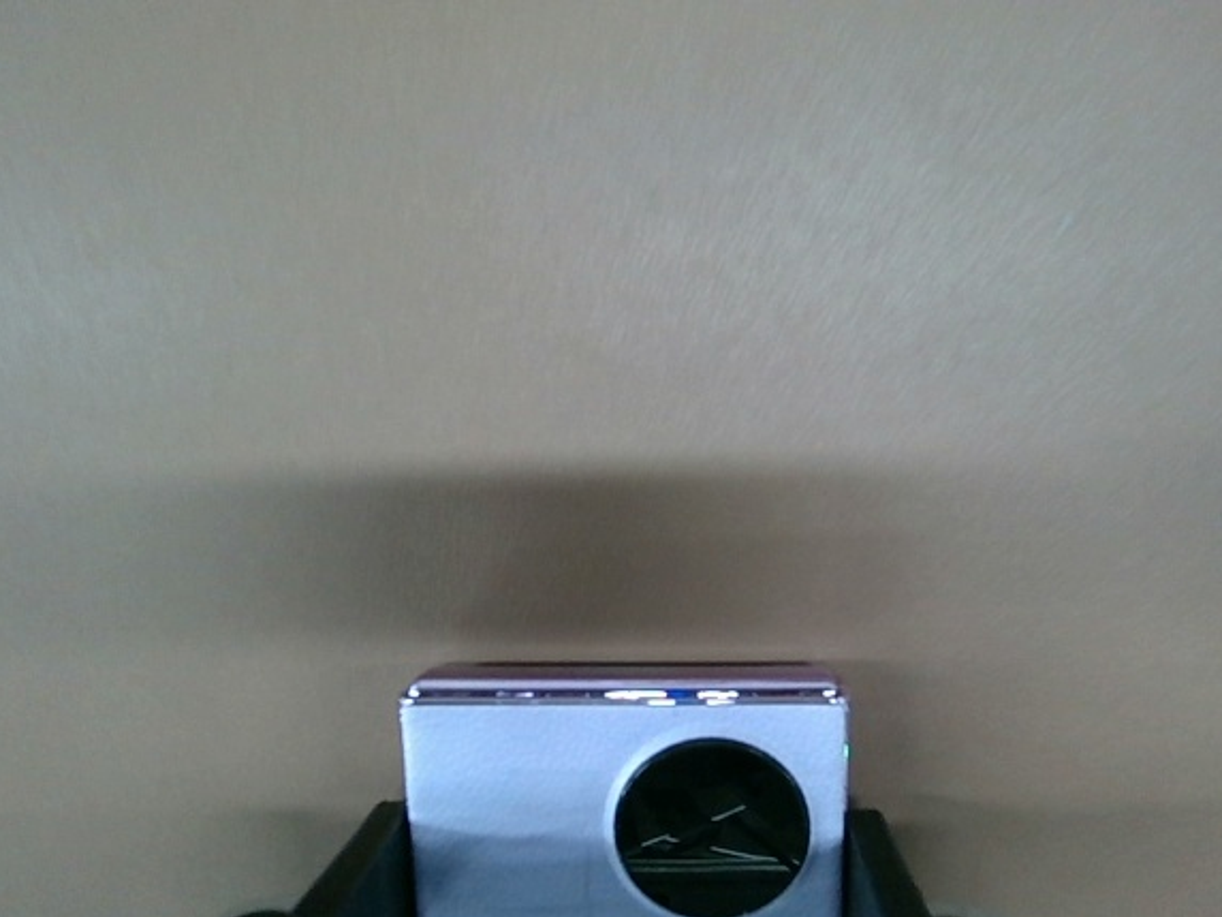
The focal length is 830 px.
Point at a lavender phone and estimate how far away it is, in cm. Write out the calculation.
Position in the image: (624, 836)
Edges: (413, 845), (840, 845)
Span in pixels = 840 − 413 = 427 px
Physical span ≈ 7.0 cm
Depth = focal length × physical span / span in pixels = 830 × 7.0 / 427 = 13.6 cm
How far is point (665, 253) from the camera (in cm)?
13.9
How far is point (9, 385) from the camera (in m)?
0.14
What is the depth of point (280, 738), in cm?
15.4
